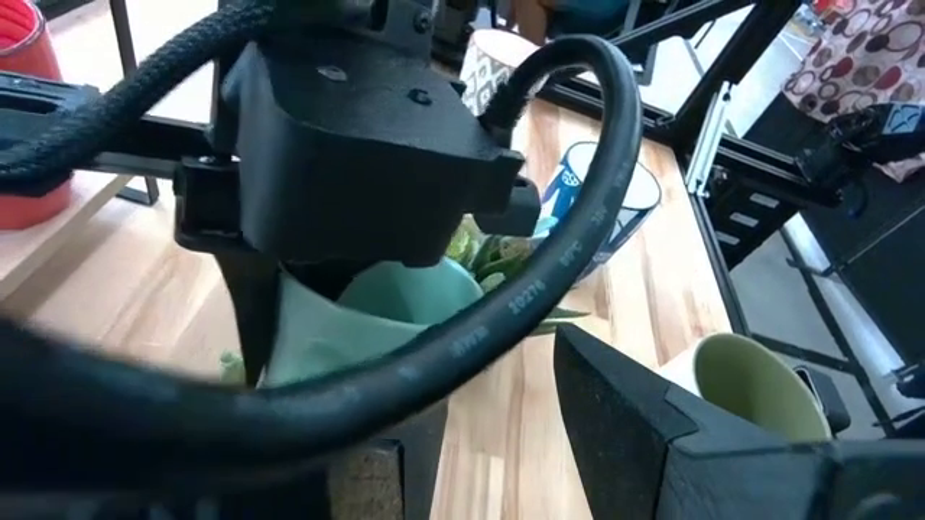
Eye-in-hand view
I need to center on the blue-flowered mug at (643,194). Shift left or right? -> Looks like right.
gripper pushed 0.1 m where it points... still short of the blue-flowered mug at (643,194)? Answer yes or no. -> Yes
